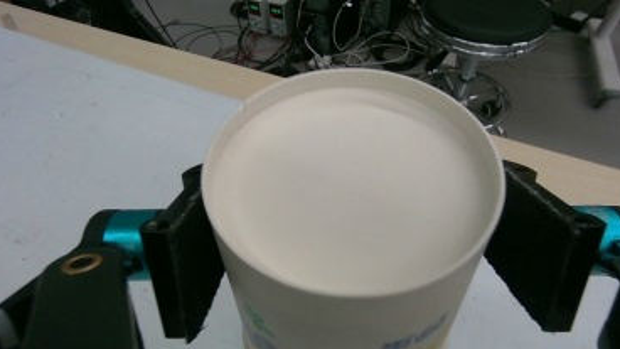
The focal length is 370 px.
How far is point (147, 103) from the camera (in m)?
0.37
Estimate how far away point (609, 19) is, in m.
1.40
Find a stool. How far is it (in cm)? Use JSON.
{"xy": [484, 29], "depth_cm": 84.8}
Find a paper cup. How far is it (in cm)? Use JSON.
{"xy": [352, 174], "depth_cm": 8.5}
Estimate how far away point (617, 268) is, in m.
0.08
